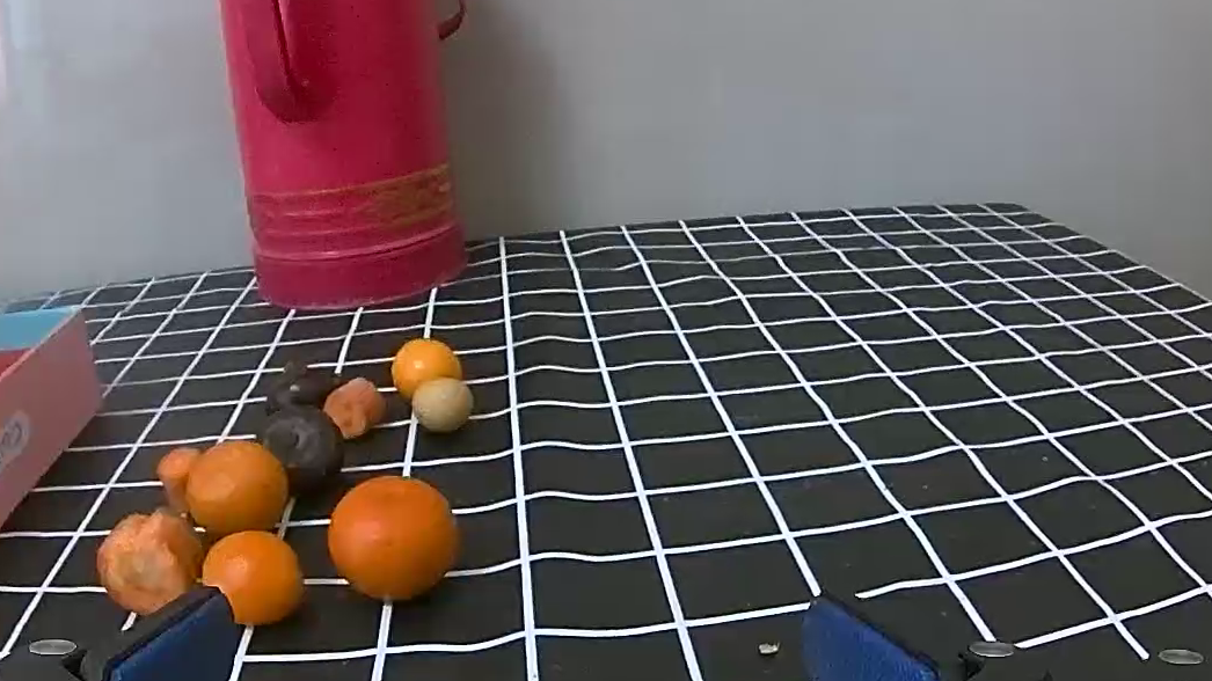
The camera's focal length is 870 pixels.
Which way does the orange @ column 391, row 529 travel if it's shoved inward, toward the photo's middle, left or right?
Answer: right
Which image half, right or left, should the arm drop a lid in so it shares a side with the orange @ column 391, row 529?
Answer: left
